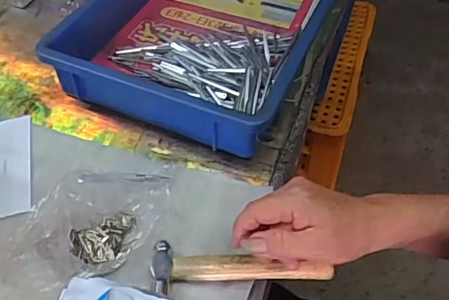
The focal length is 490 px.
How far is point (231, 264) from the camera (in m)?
0.417
